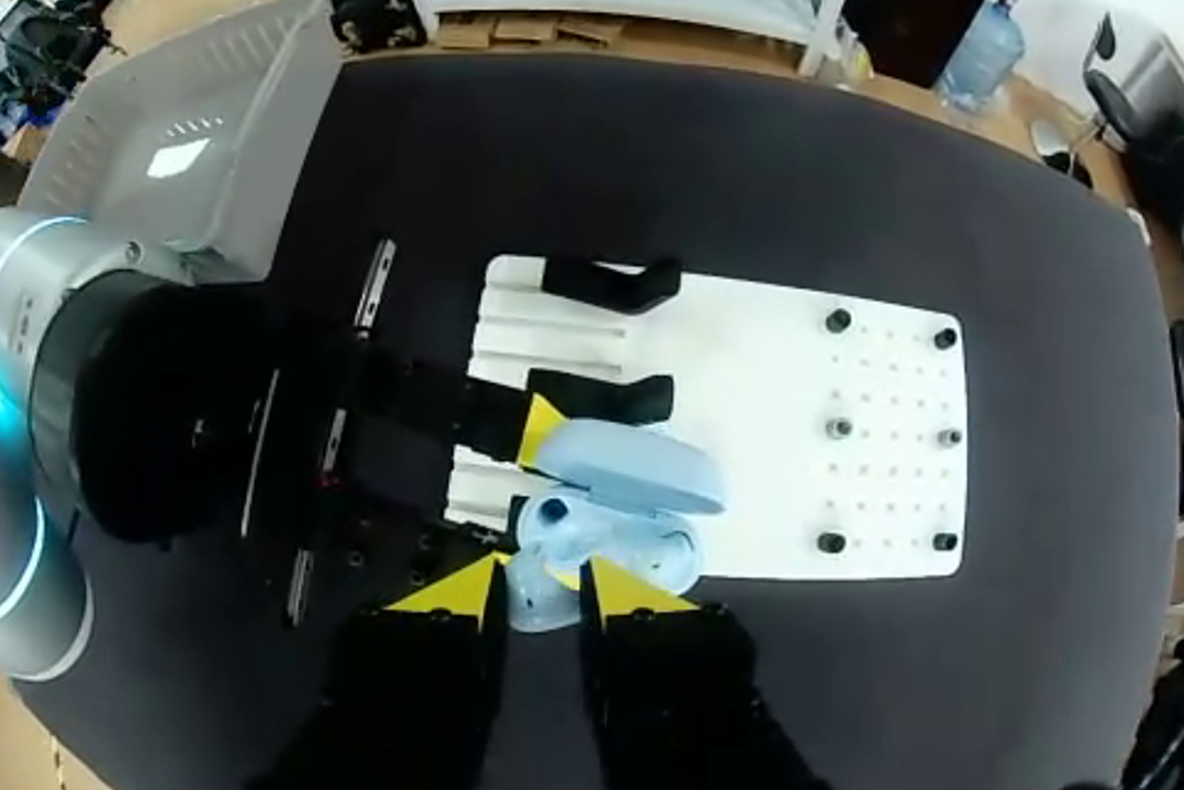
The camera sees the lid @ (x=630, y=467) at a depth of 12.0 cm.
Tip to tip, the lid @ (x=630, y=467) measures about 4.5 cm.
